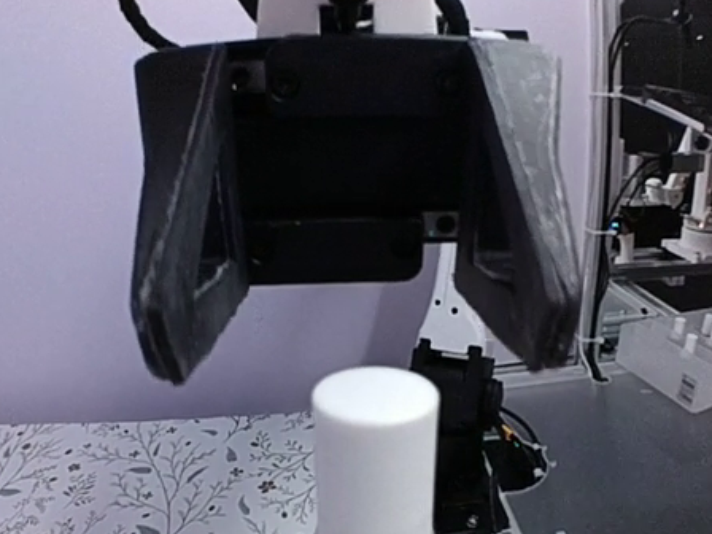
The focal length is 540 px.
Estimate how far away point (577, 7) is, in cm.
57.8
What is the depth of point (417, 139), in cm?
13.6
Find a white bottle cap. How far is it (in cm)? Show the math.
Position in the image: (374, 414)
Opposite edges: (317, 487), (433, 487)
Size in pixels = 433 - 317 = 116 px
True size ≈ 1.4 cm
Depth = focal length * true size / size in pixels = 540 * 1.4 / 116 = 6.5 cm
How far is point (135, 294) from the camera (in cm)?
7.4
